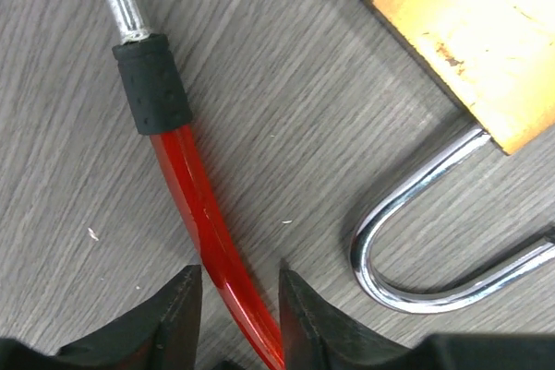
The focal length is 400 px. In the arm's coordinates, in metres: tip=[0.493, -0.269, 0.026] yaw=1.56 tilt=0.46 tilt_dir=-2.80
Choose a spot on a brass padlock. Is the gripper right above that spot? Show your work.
Brass padlock: pixel (524, 55)
Going straight down, the gripper lands at: (237, 271)
Gap right in the picture ≈ 0.072 m
Gap up in the picture ≈ 0.076 m
Picture right, in the arm's axes = (cos(yaw), sin(yaw)) = (cos(1.56), sin(1.56)) = (0.011, 1.000)
Picture up, in the arm's axes = (-sin(yaw), cos(yaw)) = (-1.000, 0.011)
Move = gap right × picture right + gap up × picture up = 0.072 × (0.011, 1.000) + 0.076 × (-1.000, 0.011) = (-0.075, 0.073) m
New position = tip + move = (0.493, -0.269) + (-0.075, 0.073) = (0.418, -0.196) m
Length of the move = √((-0.075)² + 0.073²) = 0.105 m
Lined up (within 0.02 m)? 0.105 ≥ 0.02, so no
